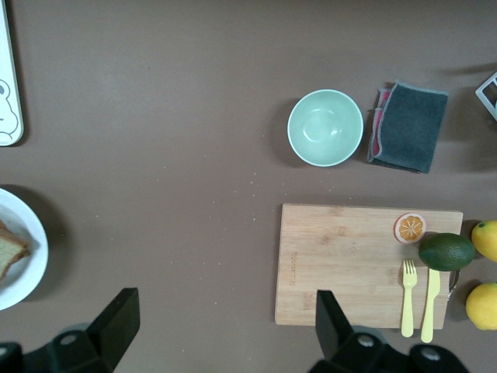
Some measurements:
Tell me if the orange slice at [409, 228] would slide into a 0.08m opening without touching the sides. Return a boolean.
true
